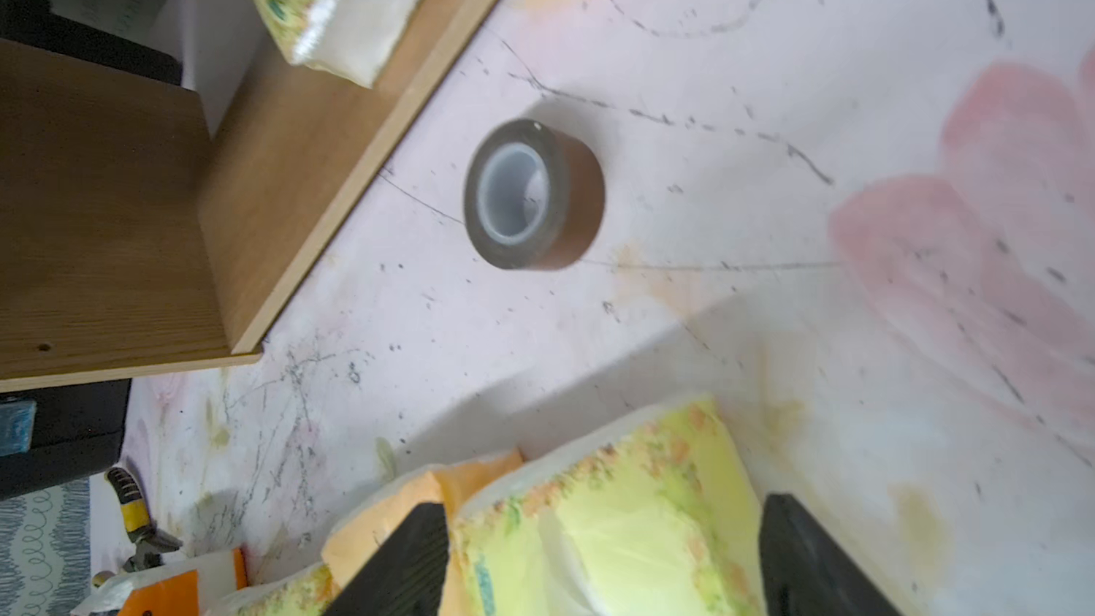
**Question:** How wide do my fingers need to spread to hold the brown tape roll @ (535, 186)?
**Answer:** That'd be about 2.4 inches.

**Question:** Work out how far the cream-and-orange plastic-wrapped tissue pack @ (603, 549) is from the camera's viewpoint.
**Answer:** Roughly 5.3 inches.

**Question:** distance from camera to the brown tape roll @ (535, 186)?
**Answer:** I'd say 7.6 inches.

